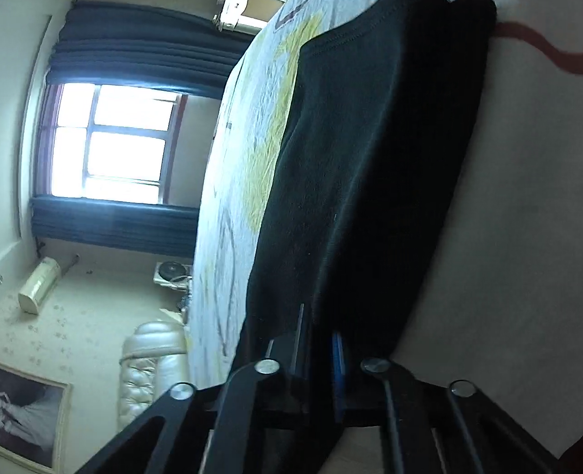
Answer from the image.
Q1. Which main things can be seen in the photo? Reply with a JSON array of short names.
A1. ["dark garment", "pale patterned fabric surface", "window", "dark curtains", "white padded object", "black gripper"]

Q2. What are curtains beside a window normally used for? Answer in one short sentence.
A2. They are used to block light and give privacy.

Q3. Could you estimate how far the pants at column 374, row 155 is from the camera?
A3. 9.6 centimetres.

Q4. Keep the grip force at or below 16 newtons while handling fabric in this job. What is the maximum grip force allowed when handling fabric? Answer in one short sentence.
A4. The maximum grip force allowed is 16 newtons.

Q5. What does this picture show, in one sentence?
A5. A black gripper reaches toward a dark garment lying on a pale, patterned fabric surface in a room with a bright window.

